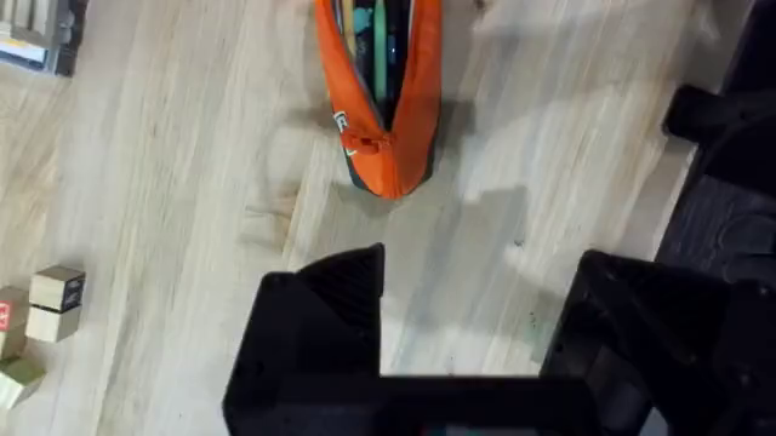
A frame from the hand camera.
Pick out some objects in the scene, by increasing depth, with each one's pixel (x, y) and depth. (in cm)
orange pencil case: [391, 162], 34.4 cm
green pen: [380, 34], 37.2 cm
small wooden block: [60, 288], 41.1 cm
small wooden block: [44, 325], 41.5 cm

